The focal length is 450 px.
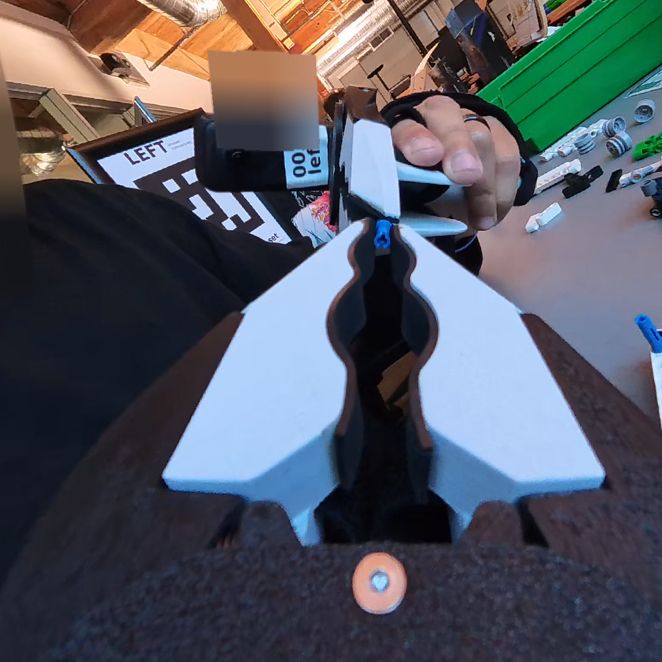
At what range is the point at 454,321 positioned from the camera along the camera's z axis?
91 mm

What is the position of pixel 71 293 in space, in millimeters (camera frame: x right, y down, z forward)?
(-166, -29, 319)

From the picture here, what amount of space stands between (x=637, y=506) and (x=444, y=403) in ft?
0.099

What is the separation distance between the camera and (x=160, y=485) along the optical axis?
71 millimetres

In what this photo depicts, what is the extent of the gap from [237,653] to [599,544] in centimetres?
4.4

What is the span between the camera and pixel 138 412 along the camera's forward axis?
81 millimetres

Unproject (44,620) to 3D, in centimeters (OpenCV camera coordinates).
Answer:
(-3.1, 3.1, 6.0)

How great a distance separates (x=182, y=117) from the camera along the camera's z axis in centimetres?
73.4

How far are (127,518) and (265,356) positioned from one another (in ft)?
0.107

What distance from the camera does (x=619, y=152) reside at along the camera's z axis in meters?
0.351

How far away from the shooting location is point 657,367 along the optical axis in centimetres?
16.0

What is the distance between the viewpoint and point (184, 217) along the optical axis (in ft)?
1.425

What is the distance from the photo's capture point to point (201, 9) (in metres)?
3.700

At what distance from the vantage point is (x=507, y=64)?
130.3cm

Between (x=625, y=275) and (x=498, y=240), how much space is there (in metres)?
0.181

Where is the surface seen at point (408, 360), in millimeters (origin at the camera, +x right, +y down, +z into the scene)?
(91, 28, 499)
